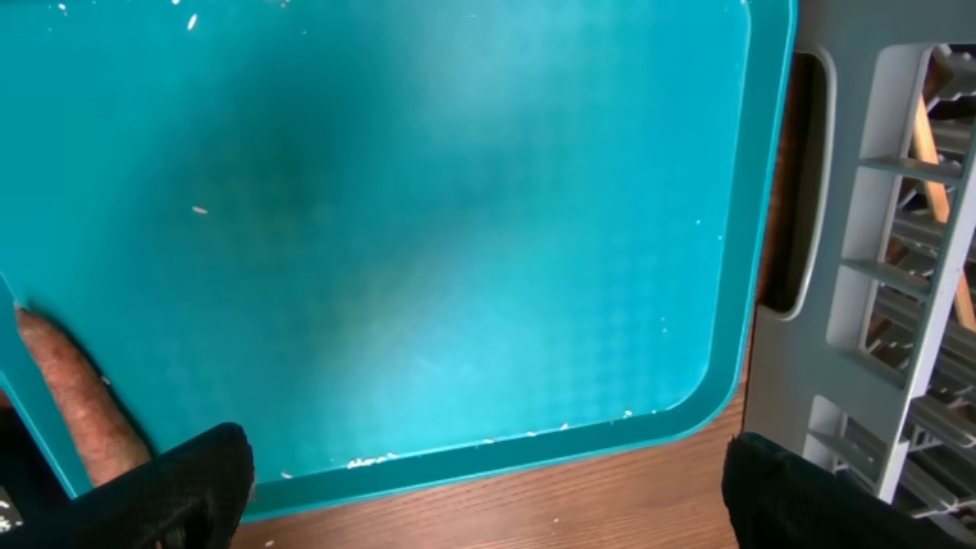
the teal tray at (427, 214) depth along approach from the gripper tips (millimetres): 178
L/R offset from the fingertips to the teal tray at (427, 214) (millimetres; positive means right): -32
